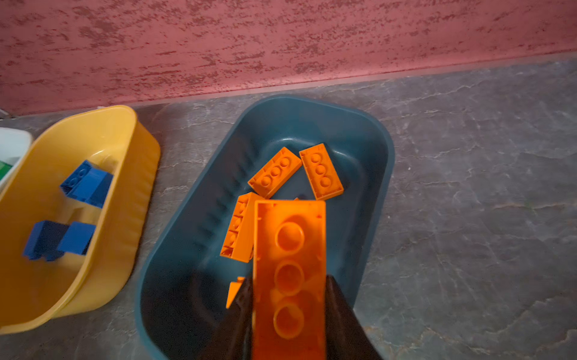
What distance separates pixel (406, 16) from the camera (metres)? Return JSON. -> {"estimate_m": 0.260}
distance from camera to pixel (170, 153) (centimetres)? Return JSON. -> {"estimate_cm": 31.7}
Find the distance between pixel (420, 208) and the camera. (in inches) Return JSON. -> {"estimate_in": 8.4}
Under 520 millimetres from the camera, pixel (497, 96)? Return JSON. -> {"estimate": true}
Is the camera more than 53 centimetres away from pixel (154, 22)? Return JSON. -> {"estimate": false}
